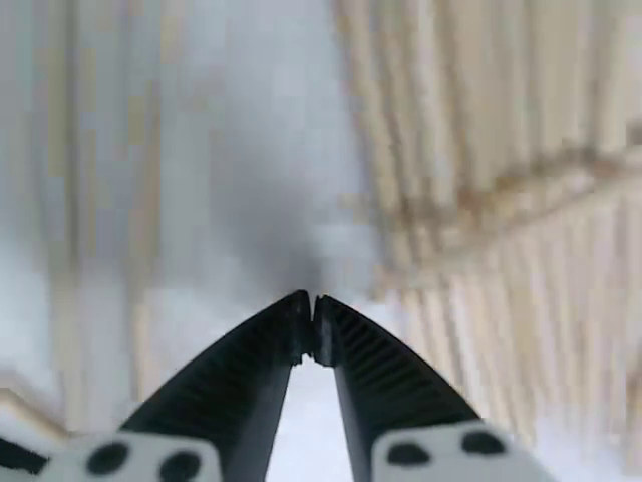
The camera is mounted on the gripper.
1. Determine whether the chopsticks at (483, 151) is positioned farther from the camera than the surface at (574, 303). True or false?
False
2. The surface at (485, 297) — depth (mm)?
Approximately 143 millimeters.
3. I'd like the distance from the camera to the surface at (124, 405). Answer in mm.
Close to 157 millimeters.
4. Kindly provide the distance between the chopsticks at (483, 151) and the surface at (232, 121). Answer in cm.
Around 6.8 centimeters, point to point.
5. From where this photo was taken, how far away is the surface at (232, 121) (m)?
Roughly 0.118 meters.
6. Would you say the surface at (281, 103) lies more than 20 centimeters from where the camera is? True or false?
False
